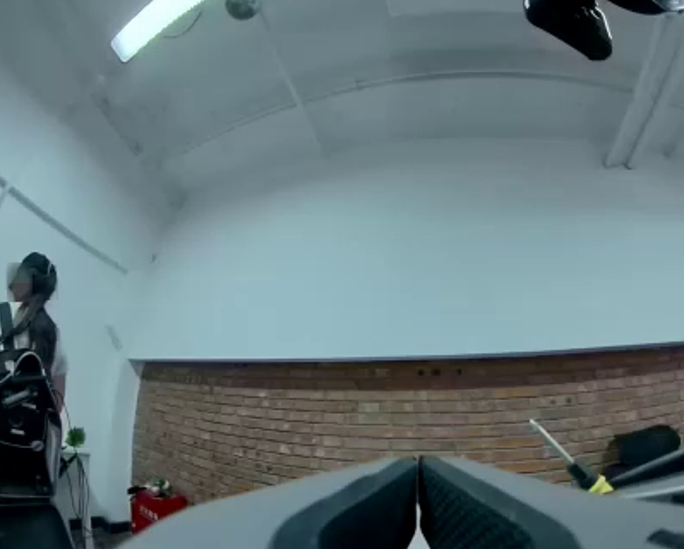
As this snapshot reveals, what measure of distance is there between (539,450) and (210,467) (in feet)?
6.018

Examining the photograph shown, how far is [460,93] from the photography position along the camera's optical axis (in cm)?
148.3

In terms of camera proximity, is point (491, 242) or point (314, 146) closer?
point (491, 242)

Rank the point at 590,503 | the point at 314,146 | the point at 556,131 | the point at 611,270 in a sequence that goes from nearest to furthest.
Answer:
1. the point at 590,503
2. the point at 611,270
3. the point at 556,131
4. the point at 314,146

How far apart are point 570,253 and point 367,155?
1.513 metres

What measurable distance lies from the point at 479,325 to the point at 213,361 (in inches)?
60.00

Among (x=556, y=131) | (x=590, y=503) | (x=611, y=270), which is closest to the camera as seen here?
(x=590, y=503)

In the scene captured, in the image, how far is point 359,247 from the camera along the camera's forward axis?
4.831ft

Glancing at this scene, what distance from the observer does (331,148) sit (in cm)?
206.8

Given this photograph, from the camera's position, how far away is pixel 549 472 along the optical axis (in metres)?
0.652

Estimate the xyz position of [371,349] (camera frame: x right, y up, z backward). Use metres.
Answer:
(0.125, -0.338, -1.146)

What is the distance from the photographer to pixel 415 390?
1.095m

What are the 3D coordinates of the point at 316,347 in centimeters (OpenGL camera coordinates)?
(-13.4, -35.1, -126.0)

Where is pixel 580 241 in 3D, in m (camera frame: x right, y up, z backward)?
(1.210, 0.247, -1.009)

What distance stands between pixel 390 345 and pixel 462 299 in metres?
0.400

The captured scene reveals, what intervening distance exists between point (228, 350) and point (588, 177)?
2.475 meters

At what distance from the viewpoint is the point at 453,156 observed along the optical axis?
1617mm

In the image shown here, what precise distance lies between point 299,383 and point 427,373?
2.292ft

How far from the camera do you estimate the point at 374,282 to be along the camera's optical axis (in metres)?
1.320

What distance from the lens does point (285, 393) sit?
4.431ft

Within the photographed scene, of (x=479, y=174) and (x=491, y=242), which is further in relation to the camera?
(x=479, y=174)

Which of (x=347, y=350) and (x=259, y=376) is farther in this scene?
(x=259, y=376)

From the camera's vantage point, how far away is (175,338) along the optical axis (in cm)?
172.6
